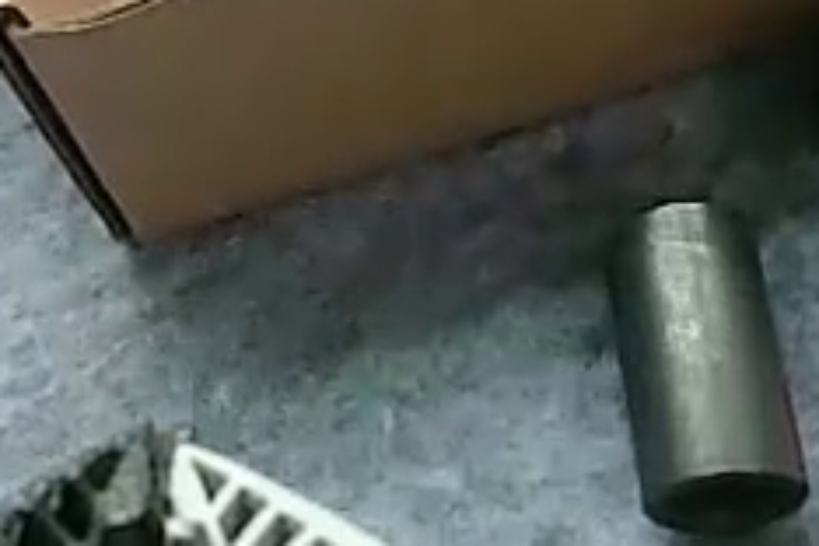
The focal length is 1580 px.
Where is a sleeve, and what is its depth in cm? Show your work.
Position in the image: (705, 362)
Opposite edges: (674, 205), (731, 529)
Span in pixels = sqrt((731 - 674)^2 + (529 - 205)^2) = 329 px
Physical span: about 3.7 cm
Distance from the camera = focal length * physical span / span in pixels = 1580 * 3.7 / 329 = 17.8 cm
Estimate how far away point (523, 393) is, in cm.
19.2
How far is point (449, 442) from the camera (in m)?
0.192
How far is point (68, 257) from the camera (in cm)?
22.2
